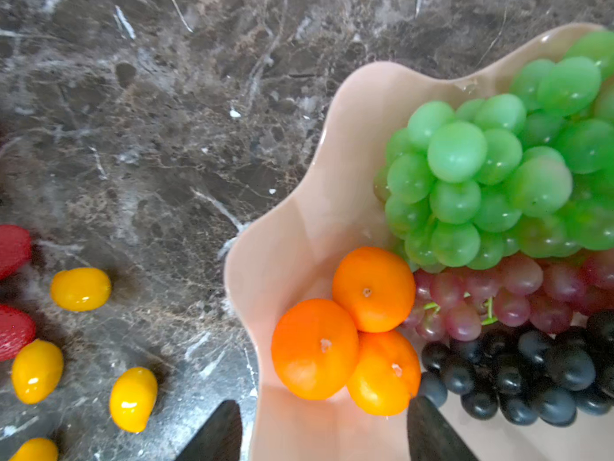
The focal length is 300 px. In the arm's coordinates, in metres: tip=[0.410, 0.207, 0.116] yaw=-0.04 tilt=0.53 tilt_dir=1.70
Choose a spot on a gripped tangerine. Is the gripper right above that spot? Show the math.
Gripped tangerine: at (315, 336)
Going straight down, the gripper lands at: (330, 369)
Offset right in the picture ~ -0.008 m
Offset up in the picture ~ 0.014 m
Picture right, in the arm's axes = (cos(yaw), sin(yaw)) = (cos(-0.04), sin(-0.04)) = (0.999, -0.040)
Picture up, in the arm's axes = (-sin(yaw), cos(yaw)) = (0.040, 0.999)
Move = offset right * picture right + offset up * picture up = -0.008 * (0.999, -0.040) + 0.014 * (0.040, 0.999) = (-0.007, 0.014) m
Goal = tip + move = (0.410, 0.207) + (-0.007, 0.014) = (0.403, 0.221) m
Length of the move = sqrt((-0.007)**2 + 0.014**2) = 0.016 m
Lined up (within 0.02 m)? 0.016 < 0.02, so yes
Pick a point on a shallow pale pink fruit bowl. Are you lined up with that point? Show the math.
Shallow pale pink fruit bowl: at (330, 460)
Going straight down, the gripper lands at: (330, 369)
Offset right in the picture ~ -0.003 m
Offset up in the picture ~ -0.049 m
Picture right, in the arm's axes = (cos(yaw), sin(yaw)) = (cos(-0.04), sin(-0.04)) = (0.999, -0.040)
Picture up, in the arm's axes = (-sin(yaw), cos(yaw)) = (0.040, 0.999)
Move = offset right * picture right + offset up * picture up = -0.003 * (0.999, -0.040) + (-0.049) * (0.040, 0.999) = (-0.005, -0.049) m
Goal = tip + move = (0.410, 0.207) + (-0.005, -0.049) = (0.405, 0.158) m
Length of the move = sqrt((-0.005)**2 + (-0.049)**2) = 0.049 m
Lined up (within 0.02 m)? 0.049 >= 0.02, so no
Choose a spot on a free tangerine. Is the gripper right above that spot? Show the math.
Free tangerine: at (383, 384)
Going straight down, the gripper lands at: (330, 369)
Offset right in the picture ~ 0.025 m
Offset up in the picture ~ -0.012 m
Picture right, in the arm's axes = (cos(yaw), sin(yaw)) = (cos(-0.04), sin(-0.04)) = (0.999, -0.040)
Picture up, in the arm's axes = (-sin(yaw), cos(yaw)) = (0.040, 0.999)
Move = offset right * picture right + offset up * picture up = 0.025 * (0.999, -0.040) + (-0.012) * (0.040, 0.999) = (0.024, -0.013) m
Goal = tip + move = (0.410, 0.207) + (0.024, -0.013) = (0.434, 0.194) m
Length of the move = sqrt(0.024**2 + (-0.013)**2) = 0.027 m
Lined up (within 0.02 m)? 0.027 >= 0.02, so no
